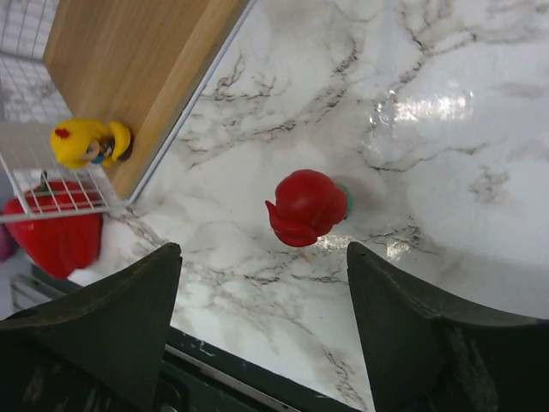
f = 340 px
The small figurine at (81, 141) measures 1.3 inches across.
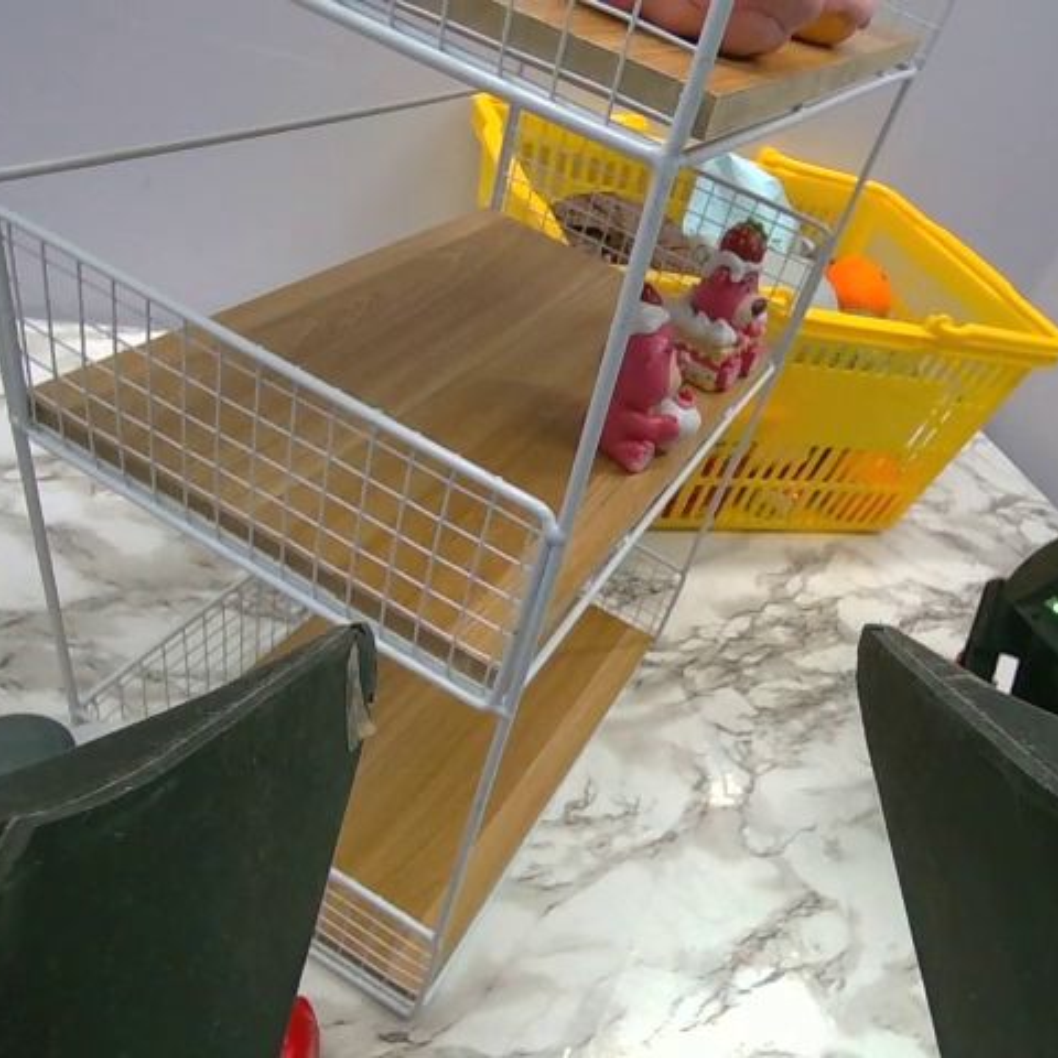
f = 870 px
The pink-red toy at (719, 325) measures 1.7 inches across.
